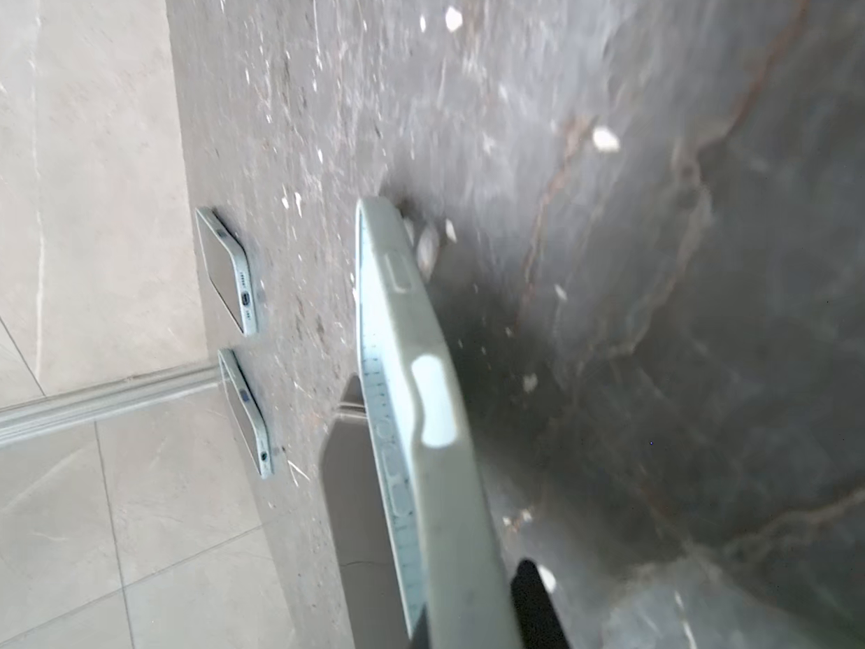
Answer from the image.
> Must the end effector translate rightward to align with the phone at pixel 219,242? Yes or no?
no
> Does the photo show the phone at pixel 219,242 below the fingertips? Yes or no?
No.
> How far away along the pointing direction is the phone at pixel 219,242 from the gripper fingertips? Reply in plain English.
Roughly 32.5 cm.
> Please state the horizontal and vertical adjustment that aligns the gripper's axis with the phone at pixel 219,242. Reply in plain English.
Move the gripper 22.7 cm left and 4.4 cm down.
